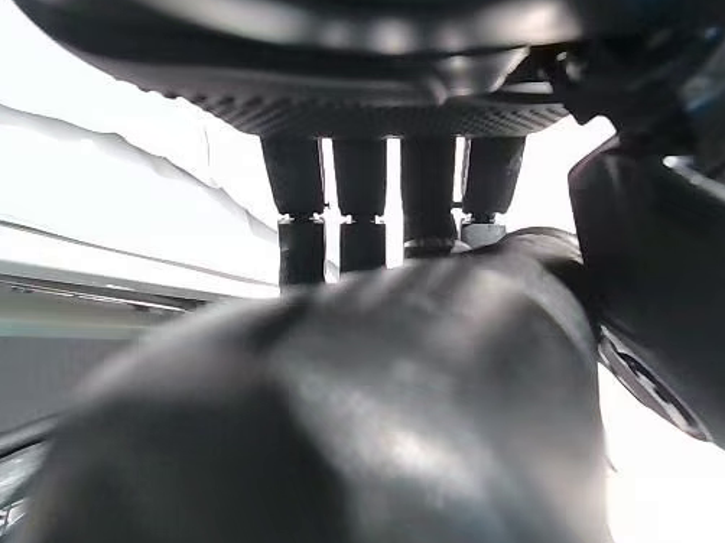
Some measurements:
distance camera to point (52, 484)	6.9 centimetres
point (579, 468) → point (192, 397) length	6.2 centimetres
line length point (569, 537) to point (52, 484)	8.0 centimetres
